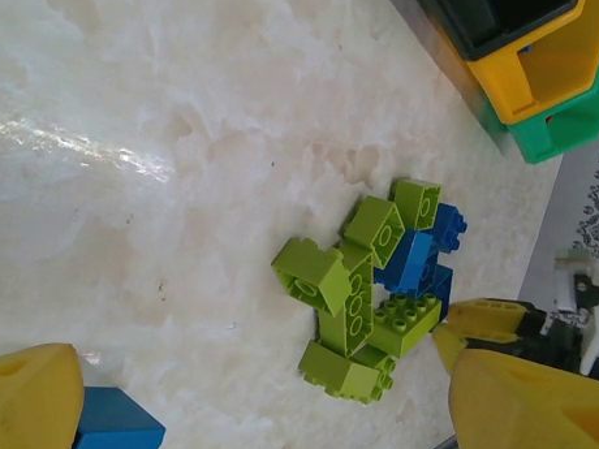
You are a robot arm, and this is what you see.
> What is the current distance between the fingertips and the bins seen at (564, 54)?
approx. 41.5 cm
> In the direction the gripper is pointing, how far off is the blue brick?
approx. 4.5 cm
> Relative to the hand, does the blue brick fall on the left or right?
left
